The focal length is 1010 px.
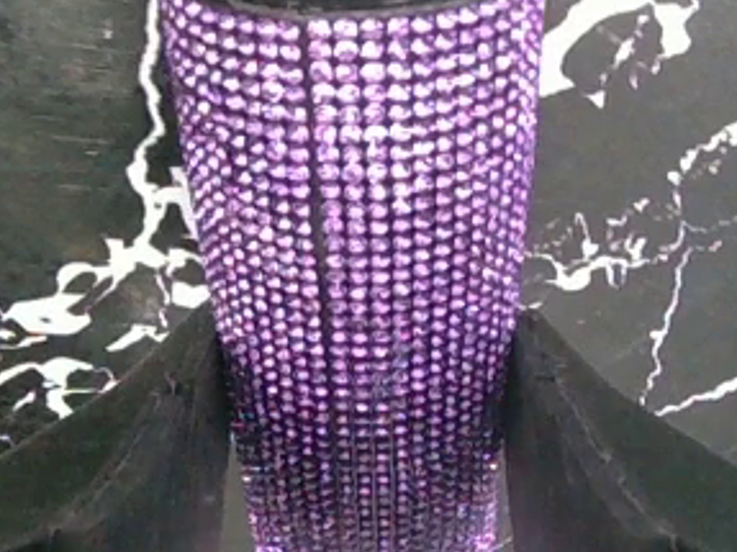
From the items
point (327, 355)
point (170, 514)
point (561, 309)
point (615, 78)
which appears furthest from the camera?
point (561, 309)

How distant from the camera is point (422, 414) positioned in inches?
4.82

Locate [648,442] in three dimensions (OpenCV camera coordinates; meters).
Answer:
(0.026, 0.015, 0.095)

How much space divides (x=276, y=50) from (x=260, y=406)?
50 millimetres

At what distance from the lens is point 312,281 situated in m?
0.109

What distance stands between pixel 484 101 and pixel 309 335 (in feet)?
0.110

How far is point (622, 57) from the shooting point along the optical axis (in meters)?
0.140

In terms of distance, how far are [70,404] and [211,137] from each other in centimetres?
8.9

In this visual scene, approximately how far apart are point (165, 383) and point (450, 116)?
0.141 ft

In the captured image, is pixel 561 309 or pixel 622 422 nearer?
pixel 622 422

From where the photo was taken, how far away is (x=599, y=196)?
0.507 feet

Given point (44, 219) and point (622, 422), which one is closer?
point (622, 422)

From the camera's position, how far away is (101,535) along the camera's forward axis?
2.92 inches

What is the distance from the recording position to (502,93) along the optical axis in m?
0.101

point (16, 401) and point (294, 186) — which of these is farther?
point (16, 401)

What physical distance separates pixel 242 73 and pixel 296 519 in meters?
0.066

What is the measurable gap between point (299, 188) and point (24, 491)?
0.126 feet

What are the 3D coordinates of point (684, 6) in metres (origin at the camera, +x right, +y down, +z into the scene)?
(0.043, -0.037, 0.135)

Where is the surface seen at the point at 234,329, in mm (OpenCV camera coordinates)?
(-16, 6, 121)

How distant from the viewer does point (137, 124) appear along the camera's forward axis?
0.143m

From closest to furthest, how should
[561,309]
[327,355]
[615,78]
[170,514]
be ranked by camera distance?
1. [170,514]
2. [327,355]
3. [615,78]
4. [561,309]

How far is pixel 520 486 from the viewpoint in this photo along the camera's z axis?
0.352ft

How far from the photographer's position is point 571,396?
0.108m
